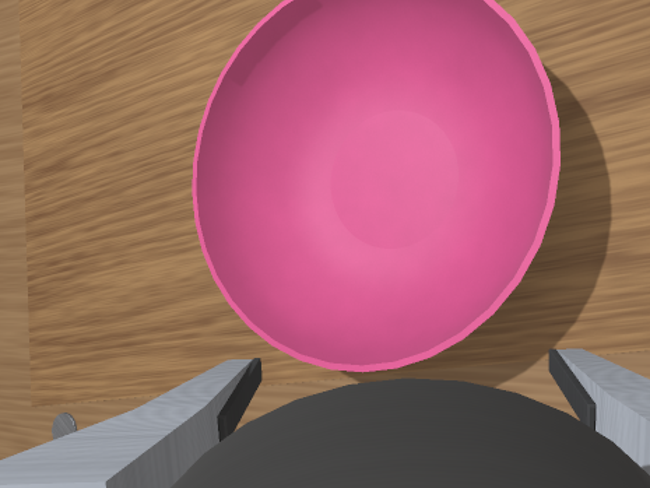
1. How big is the sideways gap from the hand to the bowl seen at column 376, row 167, and which way in centimetres? Use a full sentence.
In the left-right direction, the bowl seen at column 376, row 167 is displaced from the claw by 1.4 centimeters left.
2. Relative to the TCP, is the point at column 162, row 256 off to the right? True or false?
false
3. Distance between end-effector fingertips and the point at column 238, row 306 in centimetres? Use a full sentence.
From the end effector fingertips to the point at column 238, row 306 it is 15.8 centimeters.
4. The point at column 456, row 151 — how much sideways and how much up or down to line up in centimetres? Use a full sentence.
Aiming the tool tip at the point at column 456, row 151 without moving forward requires 3.0 centimeters right and 4.8 centimeters up.
5. Q: lateral offset of the coin seen at column 63, row 425 from the end effector's fingertips. Answer in centimetres. Use a full sentence.
The TCP must translate sideways to align with the coin seen at column 63, row 425, by 25.1 centimeters left.
6. Along the viewing direction, how far away is the bowl seen at column 376, row 167 in centimetres? Use a full sentence.
The image puts the bowl seen at column 376, row 167 at a depth of 30.0 centimeters.
